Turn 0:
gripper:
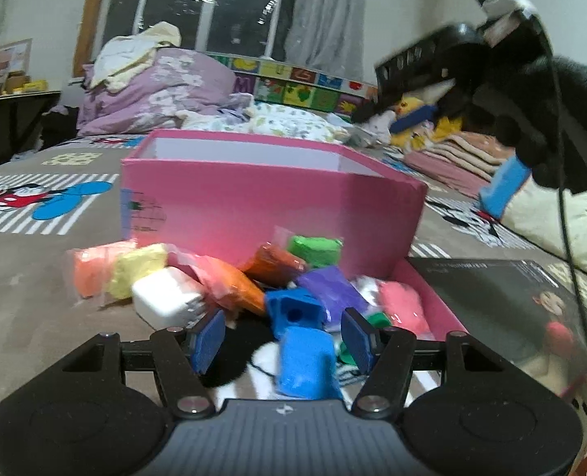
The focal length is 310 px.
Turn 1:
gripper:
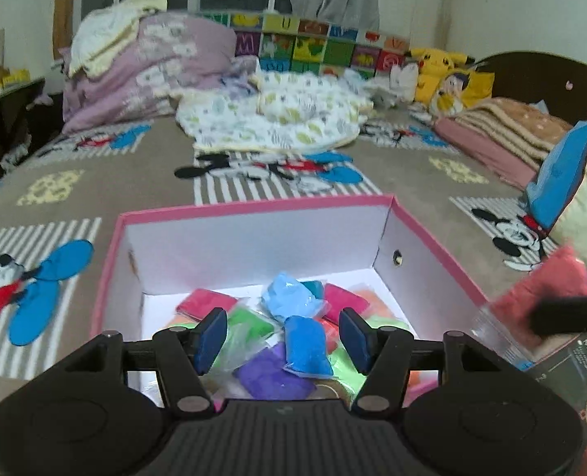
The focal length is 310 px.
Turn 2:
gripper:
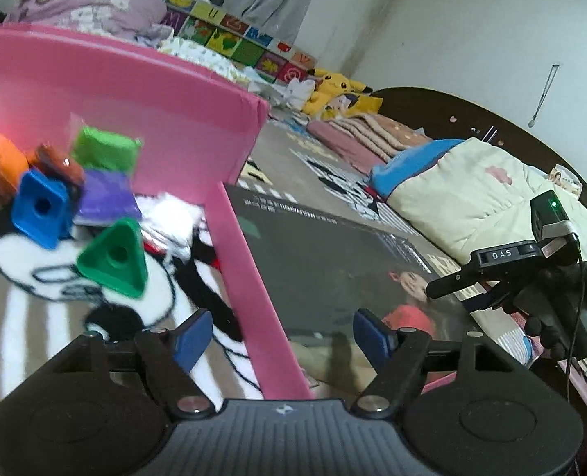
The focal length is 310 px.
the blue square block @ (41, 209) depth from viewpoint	135 millimeters
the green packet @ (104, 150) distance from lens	180 millimeters
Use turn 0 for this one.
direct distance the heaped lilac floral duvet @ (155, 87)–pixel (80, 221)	972 millimeters
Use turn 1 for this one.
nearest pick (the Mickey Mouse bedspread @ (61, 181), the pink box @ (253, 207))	the pink box
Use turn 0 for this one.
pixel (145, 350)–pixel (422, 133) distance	1770 millimeters
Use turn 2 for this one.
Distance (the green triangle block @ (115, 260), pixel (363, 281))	183 millimeters
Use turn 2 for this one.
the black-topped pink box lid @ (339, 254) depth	259 millimeters
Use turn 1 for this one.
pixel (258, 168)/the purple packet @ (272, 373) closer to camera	the purple packet @ (272, 373)
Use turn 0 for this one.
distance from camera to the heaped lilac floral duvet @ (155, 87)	1036 millimeters
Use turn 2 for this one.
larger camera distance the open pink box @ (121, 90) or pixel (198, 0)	pixel (198, 0)
